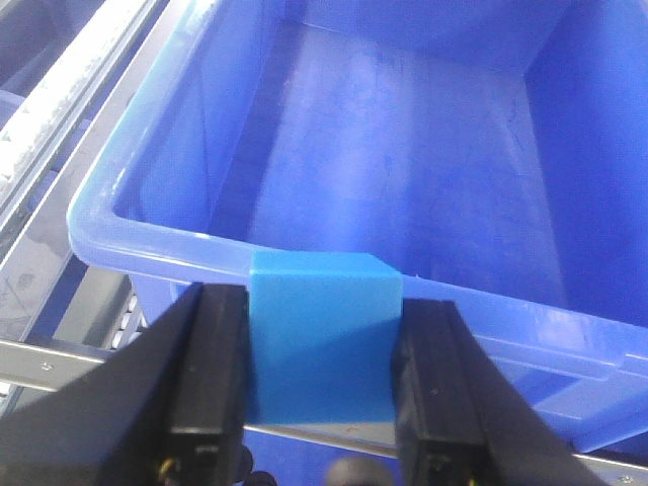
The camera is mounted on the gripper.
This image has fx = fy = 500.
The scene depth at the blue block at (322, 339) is 0.107 meters.
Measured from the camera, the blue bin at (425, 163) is 0.501 meters away.
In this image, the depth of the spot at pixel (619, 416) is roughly 0.304 meters.
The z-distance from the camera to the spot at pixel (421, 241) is 0.440 meters.
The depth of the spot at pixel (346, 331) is 0.107 meters.
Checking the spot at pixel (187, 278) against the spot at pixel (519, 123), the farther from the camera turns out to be the spot at pixel (519, 123).
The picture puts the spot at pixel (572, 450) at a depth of 0.341 meters.
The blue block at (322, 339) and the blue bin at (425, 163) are 0.418 meters apart.
